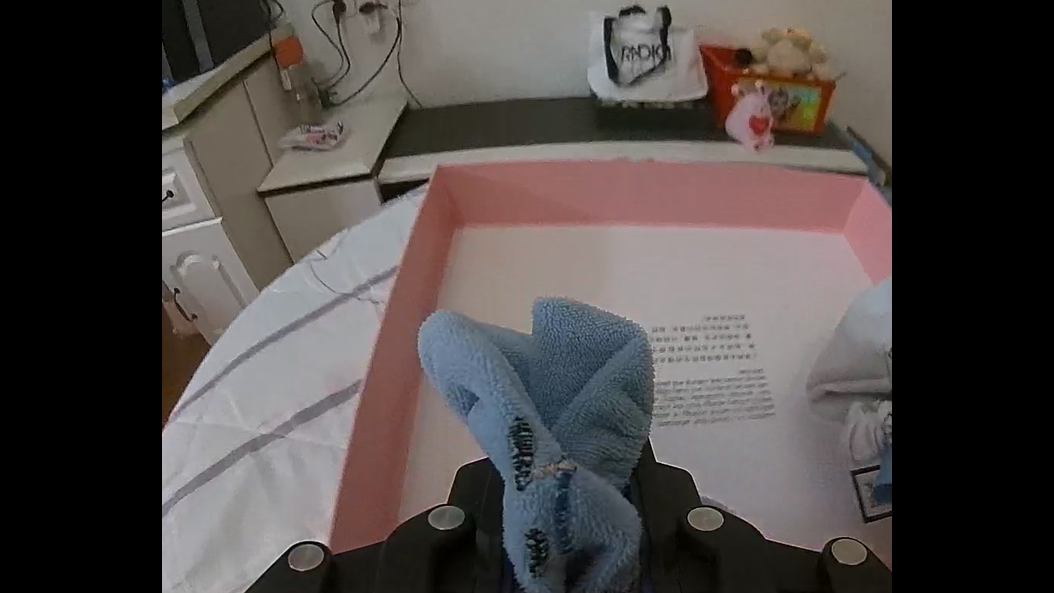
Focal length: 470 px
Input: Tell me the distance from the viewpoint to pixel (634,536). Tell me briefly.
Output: The range from the camera to pixel (634,536) is 70mm.
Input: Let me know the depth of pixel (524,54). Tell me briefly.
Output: The depth of pixel (524,54) is 1170mm.
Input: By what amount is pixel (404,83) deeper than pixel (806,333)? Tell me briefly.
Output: The difference in camera distance, pixel (404,83) minus pixel (806,333), is 959mm.
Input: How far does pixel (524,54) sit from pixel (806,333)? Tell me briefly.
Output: The segment joining pixel (806,333) and pixel (524,54) has a length of 1149mm.
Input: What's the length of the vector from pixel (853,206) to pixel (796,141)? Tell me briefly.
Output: Pixel (853,206) and pixel (796,141) sit about 956mm from each other.
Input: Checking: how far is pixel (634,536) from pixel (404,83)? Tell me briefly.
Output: distance from pixel (634,536) to pixel (404,83) is roughly 1358mm
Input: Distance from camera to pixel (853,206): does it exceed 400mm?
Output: No
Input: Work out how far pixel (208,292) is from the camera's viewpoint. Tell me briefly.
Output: In this image, the depth of pixel (208,292) is roughly 1010mm.
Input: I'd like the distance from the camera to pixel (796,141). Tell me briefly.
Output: Along the camera's viewing axis, pixel (796,141) is 1064mm out.
